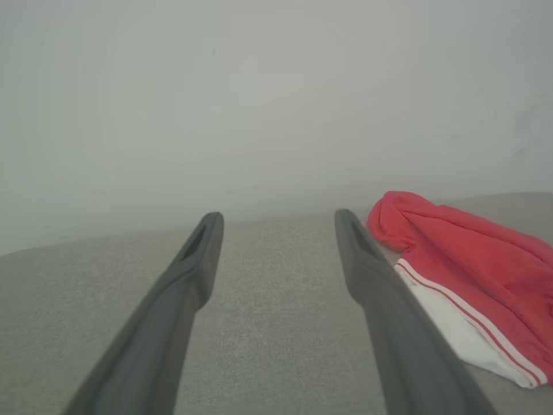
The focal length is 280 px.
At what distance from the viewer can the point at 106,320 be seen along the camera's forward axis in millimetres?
293

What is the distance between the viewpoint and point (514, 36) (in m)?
0.538

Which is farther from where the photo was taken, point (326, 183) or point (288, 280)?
point (326, 183)

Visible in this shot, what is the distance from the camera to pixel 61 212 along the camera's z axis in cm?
57.6

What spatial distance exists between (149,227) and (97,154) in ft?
0.575

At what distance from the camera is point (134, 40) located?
45.3 cm

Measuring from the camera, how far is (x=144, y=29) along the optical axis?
0.448 meters

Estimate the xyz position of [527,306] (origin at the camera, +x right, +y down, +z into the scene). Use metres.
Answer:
(0.238, 0.095, 0.249)

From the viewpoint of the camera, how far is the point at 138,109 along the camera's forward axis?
19.87 inches

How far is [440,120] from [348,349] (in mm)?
567

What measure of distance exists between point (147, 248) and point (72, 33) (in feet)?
1.174

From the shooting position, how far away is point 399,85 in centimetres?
55.4

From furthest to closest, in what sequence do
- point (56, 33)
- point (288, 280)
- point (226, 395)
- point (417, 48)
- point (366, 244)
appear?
1. point (417, 48)
2. point (56, 33)
3. point (288, 280)
4. point (226, 395)
5. point (366, 244)

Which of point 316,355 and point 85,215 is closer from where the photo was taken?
point 316,355

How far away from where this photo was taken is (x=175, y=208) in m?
0.608

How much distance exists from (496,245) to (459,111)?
1.383 feet

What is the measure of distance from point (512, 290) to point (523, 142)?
2.010 feet

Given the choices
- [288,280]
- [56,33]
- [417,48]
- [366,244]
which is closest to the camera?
[366,244]

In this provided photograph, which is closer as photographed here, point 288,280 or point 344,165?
point 288,280

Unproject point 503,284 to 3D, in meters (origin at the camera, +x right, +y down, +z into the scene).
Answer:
(0.233, 0.080, 0.273)

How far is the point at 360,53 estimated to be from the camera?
0.514m

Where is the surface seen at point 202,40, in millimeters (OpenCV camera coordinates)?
(-124, -279, 467)
